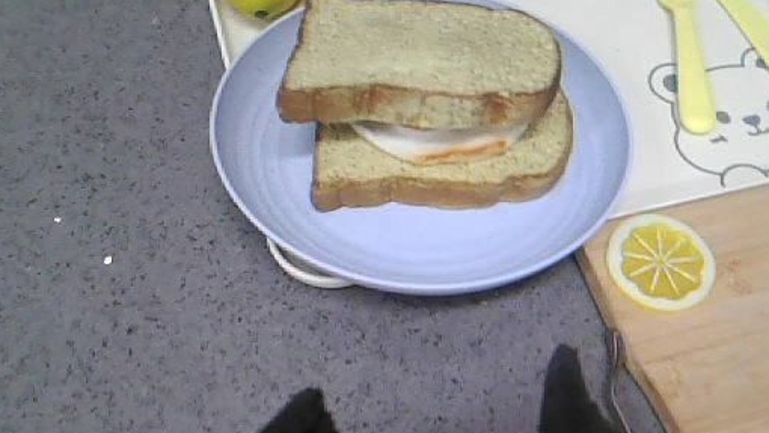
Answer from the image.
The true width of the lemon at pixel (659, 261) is 5.7 centimeters.
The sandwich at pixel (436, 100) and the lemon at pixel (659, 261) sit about 14.3 centimeters from each other.
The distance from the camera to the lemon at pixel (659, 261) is 38.7 centimeters.
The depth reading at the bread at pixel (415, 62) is 37.2 centimeters.
